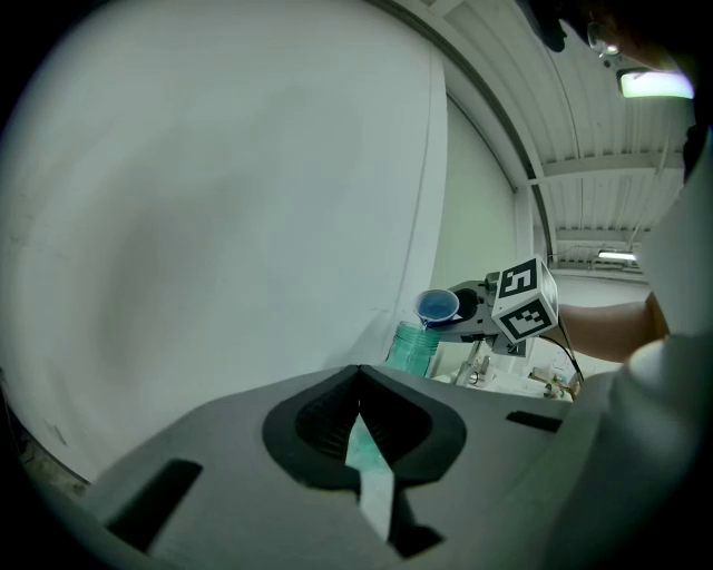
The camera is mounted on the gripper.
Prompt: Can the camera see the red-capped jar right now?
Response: No

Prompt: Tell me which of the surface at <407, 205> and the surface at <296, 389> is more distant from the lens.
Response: surface at <407, 205>

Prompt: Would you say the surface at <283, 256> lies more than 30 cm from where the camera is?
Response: No

